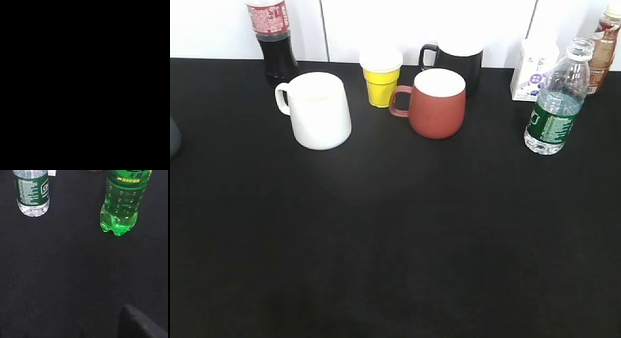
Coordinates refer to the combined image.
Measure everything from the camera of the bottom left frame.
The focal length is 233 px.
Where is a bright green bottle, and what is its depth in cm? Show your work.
Pixel: (124, 199)
Edges: (105, 194), (139, 204)
Size in the image = sqrt((139 - 105)**2 + (204 - 194)**2) = 35 px
Real size ~ 4.6 cm
Distance from the camera = focal length * real size / size in the image = 233 * 4.6 / 35 = 30.6 cm
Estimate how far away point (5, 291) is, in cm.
28.5
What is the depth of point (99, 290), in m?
0.285
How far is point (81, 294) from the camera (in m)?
0.282
